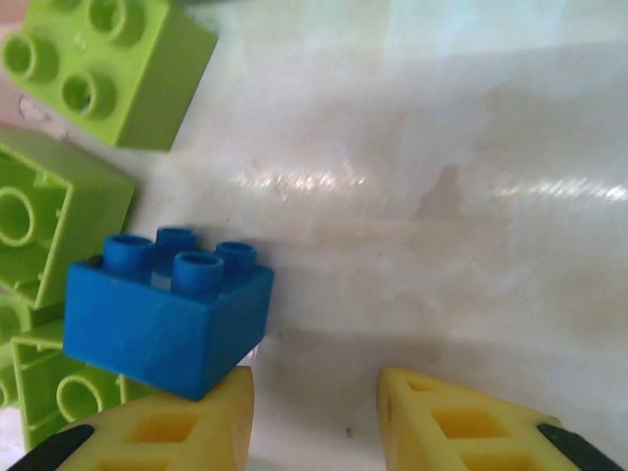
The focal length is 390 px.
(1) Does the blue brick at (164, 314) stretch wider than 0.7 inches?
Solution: yes
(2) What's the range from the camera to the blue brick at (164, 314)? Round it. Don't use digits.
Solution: three inches
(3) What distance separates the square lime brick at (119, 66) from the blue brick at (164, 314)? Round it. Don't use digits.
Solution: two inches
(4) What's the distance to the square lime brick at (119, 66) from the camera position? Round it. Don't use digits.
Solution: three inches
